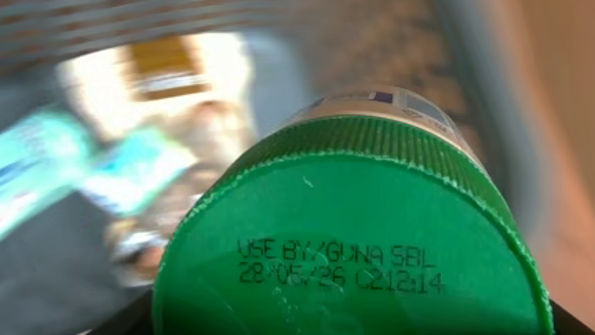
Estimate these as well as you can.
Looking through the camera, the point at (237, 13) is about 41.9 centimetres away.
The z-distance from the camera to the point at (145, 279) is 39.5 centimetres.
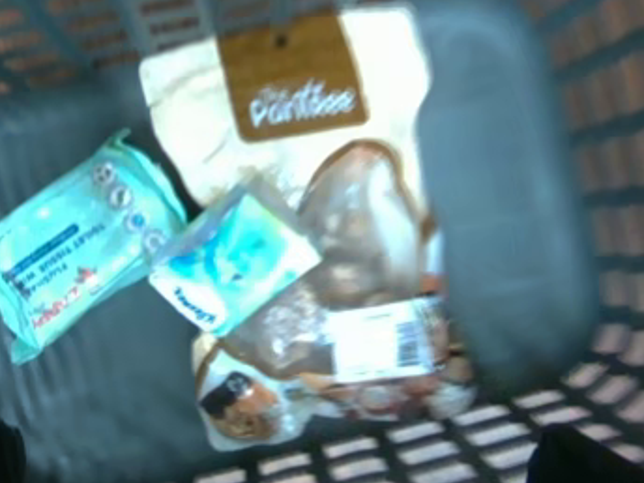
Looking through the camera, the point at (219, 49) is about 30.8 centimetres away.
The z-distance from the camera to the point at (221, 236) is 28.2 centimetres.
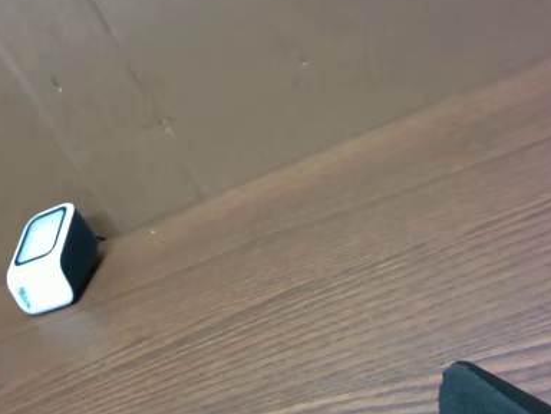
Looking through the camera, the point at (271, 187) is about 59.3 centimetres away.
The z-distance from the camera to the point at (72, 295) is 54.3 centimetres.
